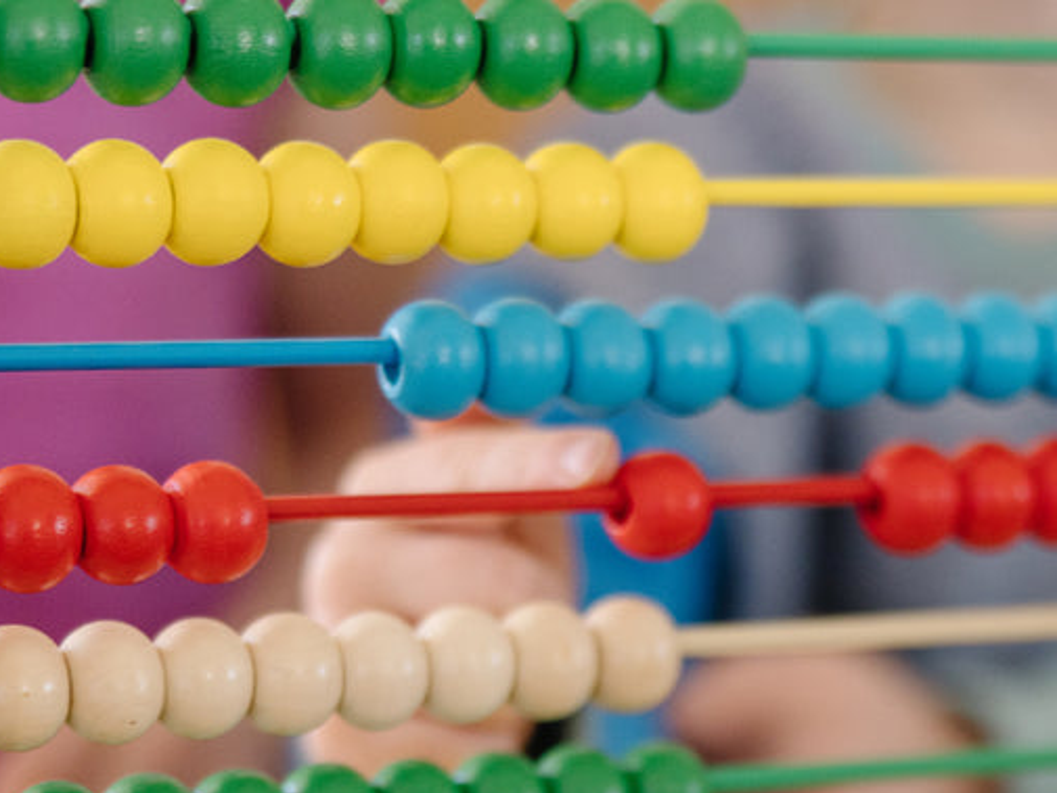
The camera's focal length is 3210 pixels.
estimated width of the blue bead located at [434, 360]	0.8 inches
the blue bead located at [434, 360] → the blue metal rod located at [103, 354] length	2.2 inches
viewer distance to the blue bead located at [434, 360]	20.7 inches
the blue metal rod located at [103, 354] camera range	20.1 inches
